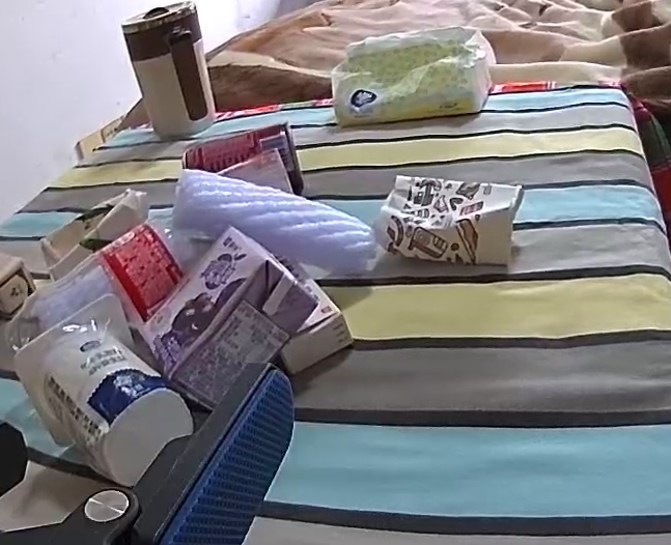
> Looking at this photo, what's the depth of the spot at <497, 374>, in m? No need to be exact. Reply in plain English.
Relative to the camera, the spot at <497, 374> sits at a depth of 0.27 m.
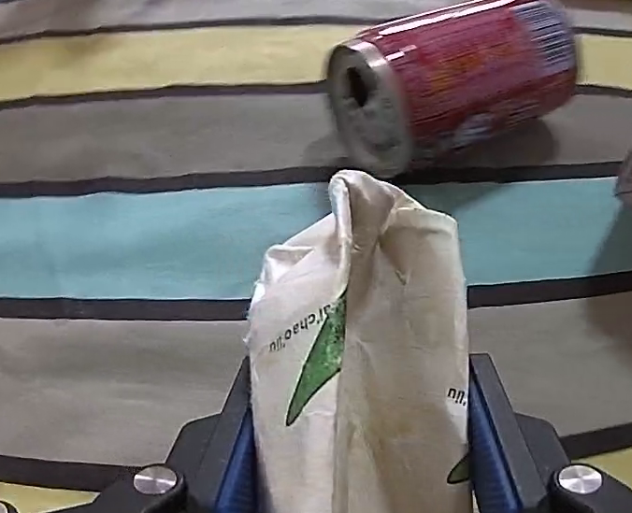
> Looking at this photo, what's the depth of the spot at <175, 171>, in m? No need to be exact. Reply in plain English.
Relative to the camera, the spot at <175, 171> sits at a depth of 0.20 m.
